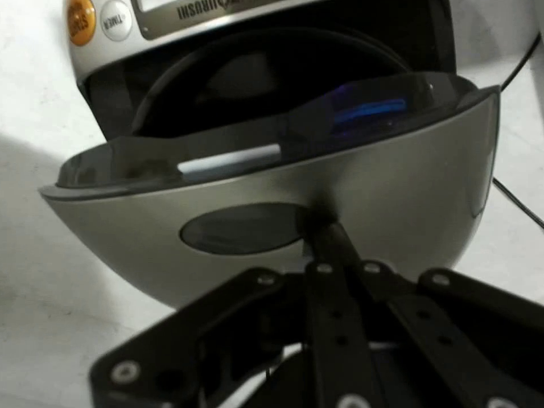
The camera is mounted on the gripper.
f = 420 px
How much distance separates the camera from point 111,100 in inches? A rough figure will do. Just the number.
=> 9
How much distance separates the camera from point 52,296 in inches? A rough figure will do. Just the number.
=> 27
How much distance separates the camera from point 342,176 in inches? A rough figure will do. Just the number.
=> 6
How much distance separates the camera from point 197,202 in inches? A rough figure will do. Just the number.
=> 6
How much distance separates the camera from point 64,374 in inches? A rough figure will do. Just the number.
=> 26
